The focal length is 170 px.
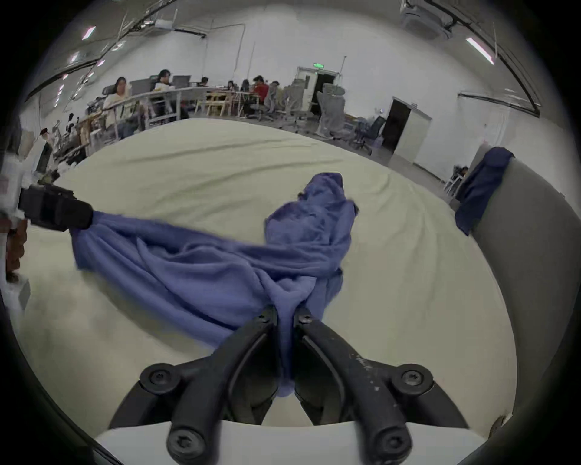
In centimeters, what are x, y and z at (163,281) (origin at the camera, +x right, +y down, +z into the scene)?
(-11.2, 4.3, 12.1)

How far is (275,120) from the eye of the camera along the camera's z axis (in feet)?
13.37

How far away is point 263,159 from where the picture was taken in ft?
1.60

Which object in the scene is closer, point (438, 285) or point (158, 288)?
point (158, 288)

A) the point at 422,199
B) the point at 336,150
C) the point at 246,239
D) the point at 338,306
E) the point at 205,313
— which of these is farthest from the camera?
the point at 336,150

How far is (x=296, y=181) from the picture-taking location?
16.35 inches

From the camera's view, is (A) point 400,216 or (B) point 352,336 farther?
(A) point 400,216

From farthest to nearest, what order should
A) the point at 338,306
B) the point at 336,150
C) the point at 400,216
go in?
the point at 336,150
the point at 400,216
the point at 338,306

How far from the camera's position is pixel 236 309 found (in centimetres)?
12.0

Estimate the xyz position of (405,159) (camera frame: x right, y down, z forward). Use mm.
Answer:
(4496, -2859, 5338)

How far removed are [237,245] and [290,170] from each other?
1.075 ft

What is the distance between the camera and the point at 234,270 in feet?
0.45

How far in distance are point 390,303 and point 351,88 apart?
22.659ft

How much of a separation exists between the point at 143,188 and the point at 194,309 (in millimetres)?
340

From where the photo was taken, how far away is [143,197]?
263 mm

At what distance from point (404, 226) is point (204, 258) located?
17.72 inches

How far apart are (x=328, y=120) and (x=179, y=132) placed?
7.576ft

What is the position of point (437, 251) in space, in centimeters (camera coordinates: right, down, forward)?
(39.2, 4.9, 34.9)

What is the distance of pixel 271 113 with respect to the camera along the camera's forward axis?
3.87 m

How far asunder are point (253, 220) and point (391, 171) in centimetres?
89.2

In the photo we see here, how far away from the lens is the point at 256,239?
255 mm

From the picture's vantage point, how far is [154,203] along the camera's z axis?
0.26 metres

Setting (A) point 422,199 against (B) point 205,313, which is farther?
(A) point 422,199
